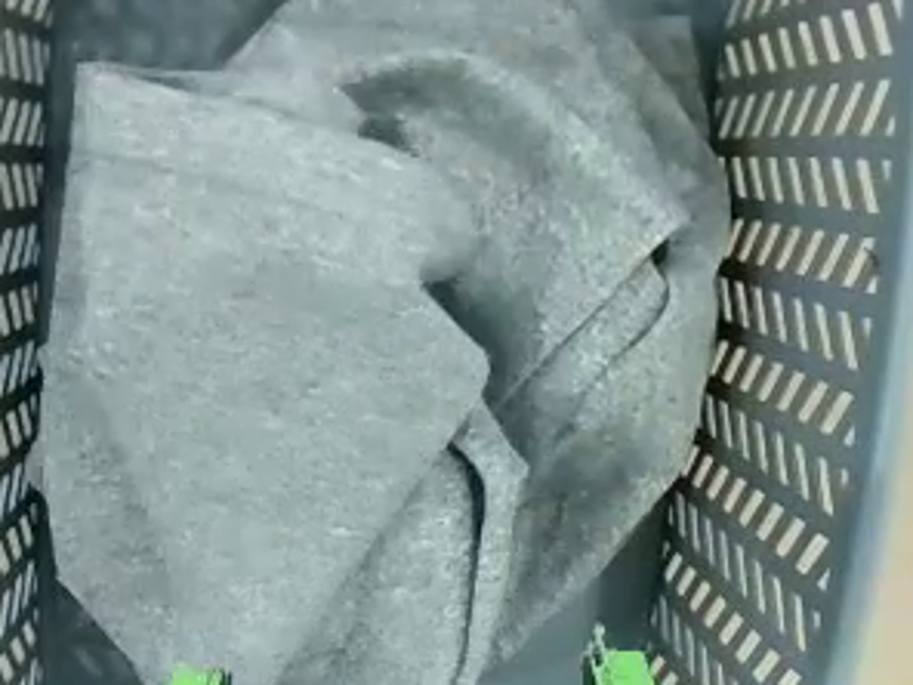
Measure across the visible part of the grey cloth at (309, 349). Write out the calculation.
True span: about 16.3 cm
Opposite edges: (53, 313), (694, 404)
Apparent span = sqrt((694 - 53)^2 + (404 - 313)^2) = 647 px
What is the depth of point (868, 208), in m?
0.231
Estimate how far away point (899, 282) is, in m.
0.218
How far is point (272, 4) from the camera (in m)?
0.315
